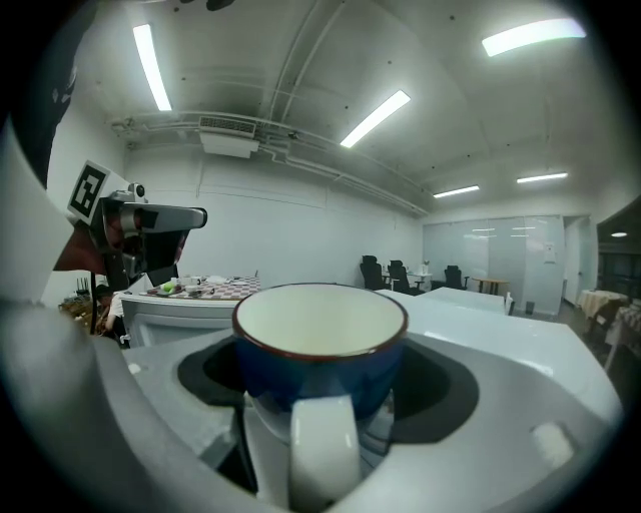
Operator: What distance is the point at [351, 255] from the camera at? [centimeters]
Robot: 382 cm
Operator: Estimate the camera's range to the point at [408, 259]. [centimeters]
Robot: 482 cm
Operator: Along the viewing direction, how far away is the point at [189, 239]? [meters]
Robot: 2.32 m
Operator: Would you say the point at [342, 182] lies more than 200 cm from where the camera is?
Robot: yes
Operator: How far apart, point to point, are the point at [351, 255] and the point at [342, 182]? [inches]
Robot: 71 in
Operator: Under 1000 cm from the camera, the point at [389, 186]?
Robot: yes
